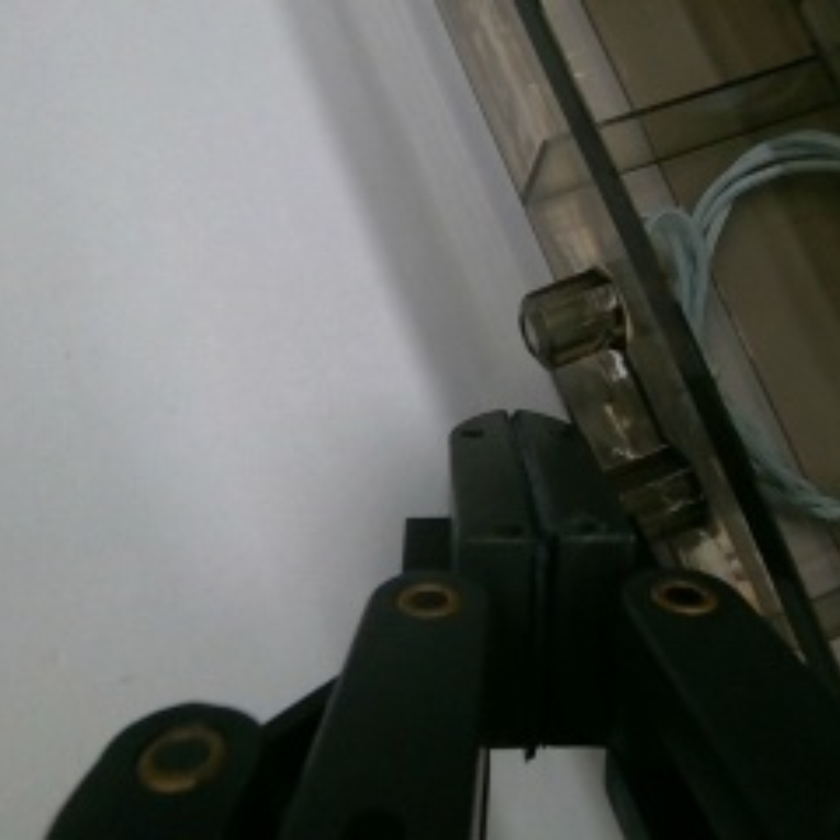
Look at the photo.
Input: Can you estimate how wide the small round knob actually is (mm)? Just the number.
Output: 12
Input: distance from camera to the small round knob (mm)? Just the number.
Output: 85
